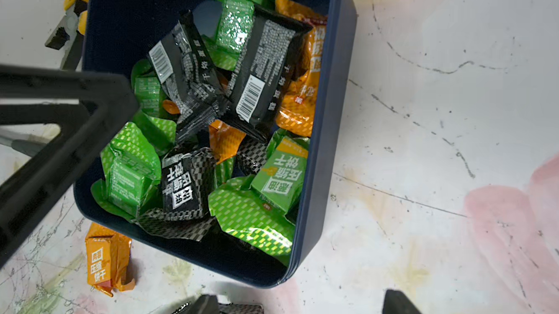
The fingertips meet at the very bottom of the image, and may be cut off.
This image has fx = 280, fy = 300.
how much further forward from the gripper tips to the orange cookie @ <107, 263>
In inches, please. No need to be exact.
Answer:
5
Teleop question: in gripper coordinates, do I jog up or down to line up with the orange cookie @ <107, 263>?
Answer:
down
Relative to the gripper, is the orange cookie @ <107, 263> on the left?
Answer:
Yep
